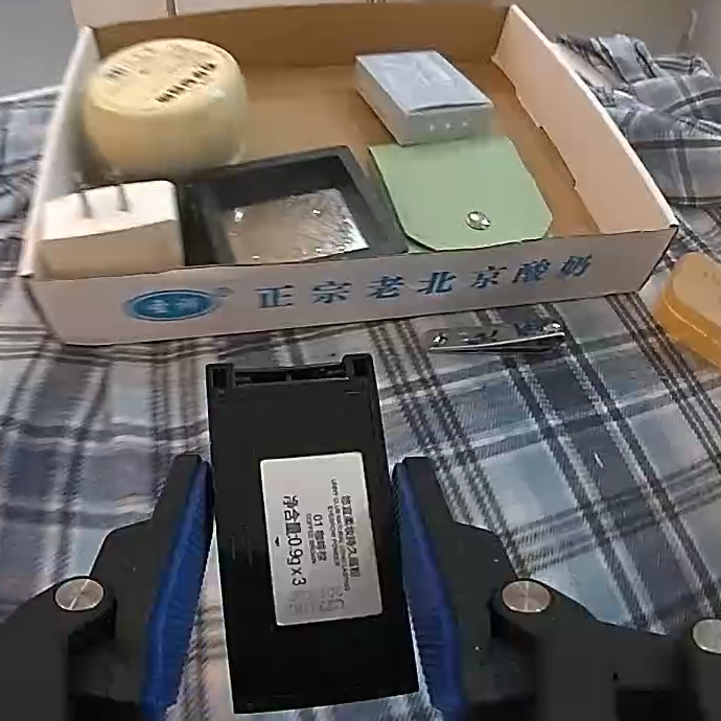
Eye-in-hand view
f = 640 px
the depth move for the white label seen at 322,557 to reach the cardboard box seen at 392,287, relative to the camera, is farther
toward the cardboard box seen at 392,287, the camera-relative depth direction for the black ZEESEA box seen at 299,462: farther
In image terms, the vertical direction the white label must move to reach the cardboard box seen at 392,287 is up.
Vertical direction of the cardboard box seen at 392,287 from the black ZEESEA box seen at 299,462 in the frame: up
